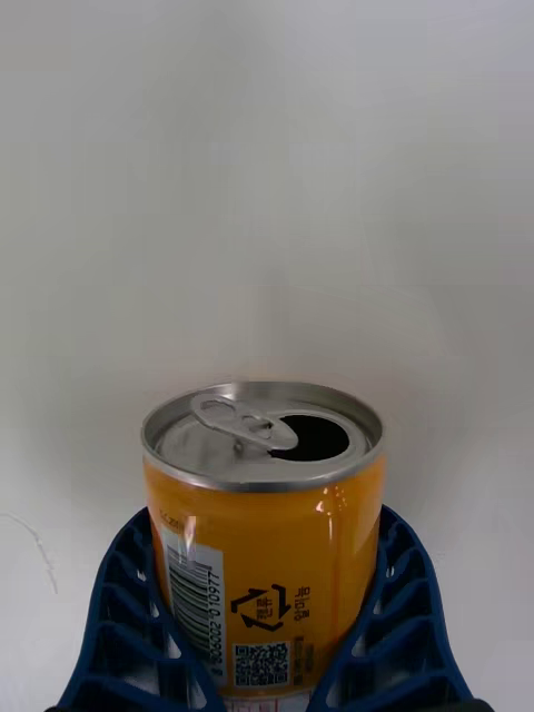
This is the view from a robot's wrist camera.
Operator: Is point <134, 498> or is point <237, 494> the farther one from the camera?
a: point <237, 494>
b: point <134, 498>
Robot: b
Operator: i need the depth for point <193, 304>
a: 13.5 centimeters
b: 28.3 centimeters
c: 19.6 centimeters
d: 40.8 centimeters
Robot: a
Operator: Work out how far point <433, 215> is from the camera's viewpoint.
a: 12.2 centimeters
b: 24.1 centimeters
Robot: a
Operator: Guess how far point <407, 85> is from the lens.
a: 6.7 centimeters
b: 11.7 centimeters
Robot: b
Operator: How far back from the lens is point <79, 465>?
a: 42.3 centimeters
b: 9.0 centimeters
c: 15.0 centimeters
d: 25.2 centimeters
Robot: c
Operator: Report the depth value at point <396, 490>.
a: 13.7 centimeters
b: 7.2 centimeters
c: 26.0 centimeters
d: 49.5 centimeters
Robot: a
